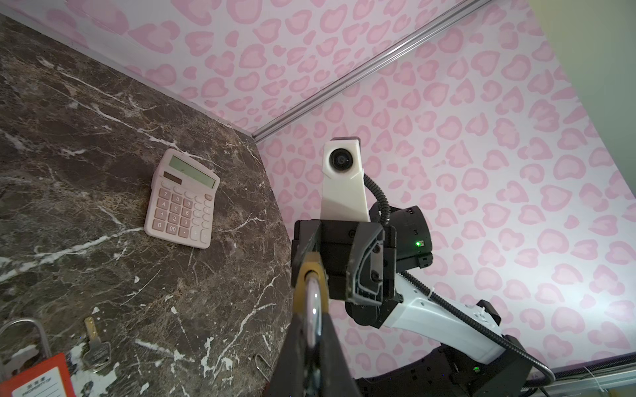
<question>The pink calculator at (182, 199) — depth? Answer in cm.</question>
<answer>Roughly 39.4 centimetres.</answer>
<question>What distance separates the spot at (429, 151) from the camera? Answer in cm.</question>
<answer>Roughly 72.6 centimetres.</answer>
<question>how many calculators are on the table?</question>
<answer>just one</answer>
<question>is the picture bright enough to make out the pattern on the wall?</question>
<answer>yes, it's lit well enough to see the wall's pattern clearly.</answer>
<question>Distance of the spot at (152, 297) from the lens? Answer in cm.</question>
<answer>Roughly 31.2 centimetres.</answer>
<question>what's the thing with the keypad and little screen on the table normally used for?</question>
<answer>it's used for doing sums and other maths.</answer>
